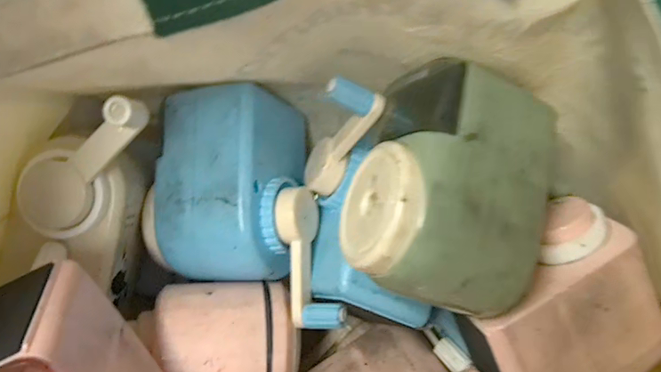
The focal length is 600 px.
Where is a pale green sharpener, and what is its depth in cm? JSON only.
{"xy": [443, 218], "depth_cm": 22.3}
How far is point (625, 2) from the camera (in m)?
0.176
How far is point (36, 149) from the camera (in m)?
0.246
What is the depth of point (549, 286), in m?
0.253
